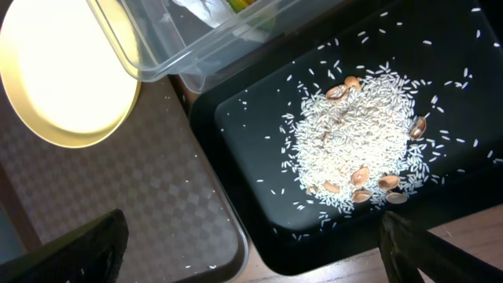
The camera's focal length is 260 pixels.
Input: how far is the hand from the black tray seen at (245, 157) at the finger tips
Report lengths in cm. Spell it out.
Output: Seventeen centimetres
